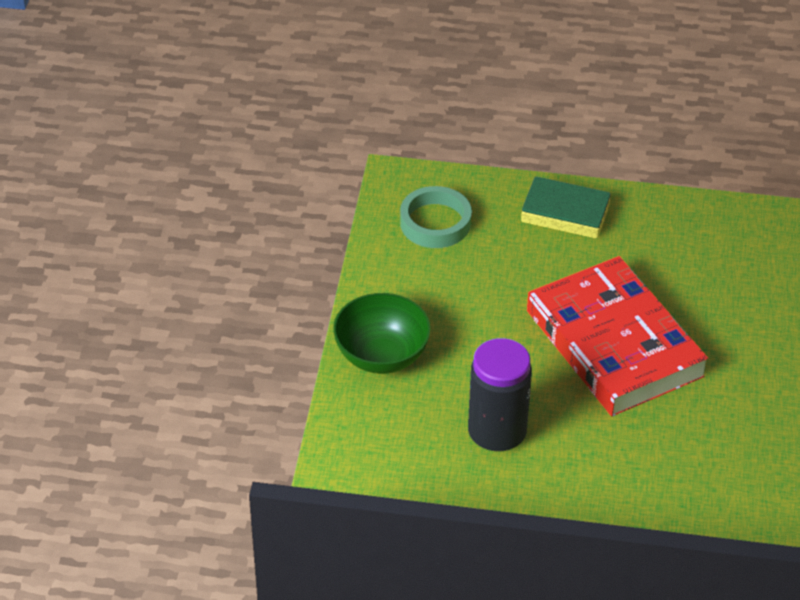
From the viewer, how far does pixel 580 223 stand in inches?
101.83

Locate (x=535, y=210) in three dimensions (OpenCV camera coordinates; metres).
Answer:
(0.184, -0.121, 2.600)

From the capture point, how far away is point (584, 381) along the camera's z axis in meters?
2.419

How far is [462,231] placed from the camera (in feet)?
8.476

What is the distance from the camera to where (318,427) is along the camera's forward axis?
7.769 ft

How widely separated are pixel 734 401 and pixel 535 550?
46.3 cm

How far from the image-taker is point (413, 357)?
7.836 feet

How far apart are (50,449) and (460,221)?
44.30 inches

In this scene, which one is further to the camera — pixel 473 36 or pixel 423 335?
pixel 473 36

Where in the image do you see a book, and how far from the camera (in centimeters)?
(616, 335), 242.9 centimeters

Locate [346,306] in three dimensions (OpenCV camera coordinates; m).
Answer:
(-0.068, 0.008, 2.440)

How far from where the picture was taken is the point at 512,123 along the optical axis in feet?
13.098

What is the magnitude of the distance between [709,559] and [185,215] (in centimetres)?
197.5

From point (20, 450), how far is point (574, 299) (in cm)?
130.6

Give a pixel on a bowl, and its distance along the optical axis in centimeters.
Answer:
(381,332), 247.1 centimeters

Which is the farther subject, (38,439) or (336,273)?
(336,273)

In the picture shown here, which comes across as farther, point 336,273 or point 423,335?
point 336,273

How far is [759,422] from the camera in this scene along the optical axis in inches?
93.66

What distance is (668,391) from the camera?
7.911 ft
